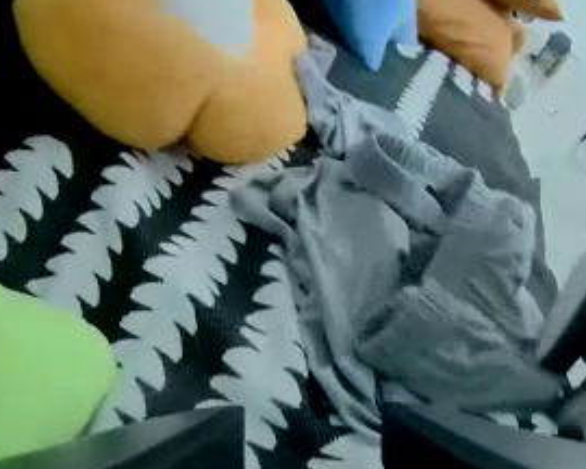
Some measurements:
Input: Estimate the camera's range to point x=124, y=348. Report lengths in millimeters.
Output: 160mm from the camera.
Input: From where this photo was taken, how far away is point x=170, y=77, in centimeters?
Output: Around 19.9cm.
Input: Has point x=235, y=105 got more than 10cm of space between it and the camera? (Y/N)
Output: Y
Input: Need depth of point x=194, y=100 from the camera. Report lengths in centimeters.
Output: It's about 21.9cm away.
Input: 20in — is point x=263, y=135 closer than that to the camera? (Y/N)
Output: Y
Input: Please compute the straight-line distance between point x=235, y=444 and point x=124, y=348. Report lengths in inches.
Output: 4.2in
